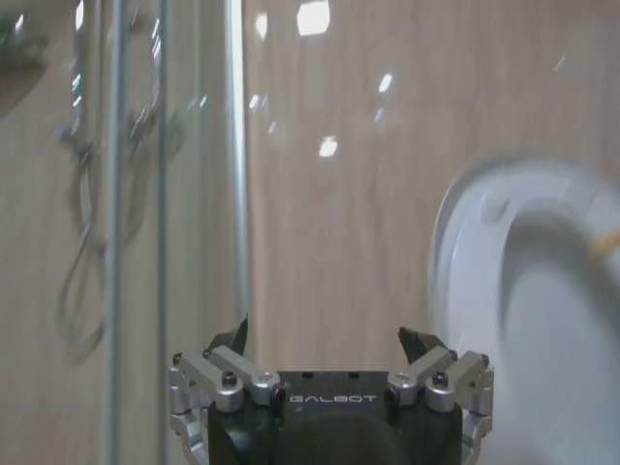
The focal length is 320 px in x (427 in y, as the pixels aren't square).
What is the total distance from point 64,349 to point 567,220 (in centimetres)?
117.1

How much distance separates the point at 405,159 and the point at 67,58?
1.033 metres

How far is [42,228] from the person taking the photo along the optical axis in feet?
2.983

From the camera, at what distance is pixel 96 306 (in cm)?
85.7

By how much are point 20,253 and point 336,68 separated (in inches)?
39.17

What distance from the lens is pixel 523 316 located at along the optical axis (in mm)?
530

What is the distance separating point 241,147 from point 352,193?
32.1 centimetres

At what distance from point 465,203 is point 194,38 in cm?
78.2

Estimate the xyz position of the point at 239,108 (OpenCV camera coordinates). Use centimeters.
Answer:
(-20.6, -27.3, 89.4)

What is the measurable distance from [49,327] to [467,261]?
3.430 ft

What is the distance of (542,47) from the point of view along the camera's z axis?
0.861 metres

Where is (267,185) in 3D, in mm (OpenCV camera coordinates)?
(-125, -108, 887)

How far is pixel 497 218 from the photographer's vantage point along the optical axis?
1.703ft

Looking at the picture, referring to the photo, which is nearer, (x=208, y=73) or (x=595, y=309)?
(x=595, y=309)

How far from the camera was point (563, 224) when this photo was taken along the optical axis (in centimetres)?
52.9

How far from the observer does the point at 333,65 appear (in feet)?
3.009

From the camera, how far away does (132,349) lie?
83.1 cm

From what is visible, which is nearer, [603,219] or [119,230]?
[603,219]

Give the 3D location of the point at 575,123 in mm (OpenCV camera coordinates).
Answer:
(686, -222, 812)

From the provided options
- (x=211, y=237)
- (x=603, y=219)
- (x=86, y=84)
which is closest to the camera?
(x=603, y=219)

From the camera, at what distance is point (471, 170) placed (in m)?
0.608

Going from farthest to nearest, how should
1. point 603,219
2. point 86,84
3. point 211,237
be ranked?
point 86,84 → point 211,237 → point 603,219
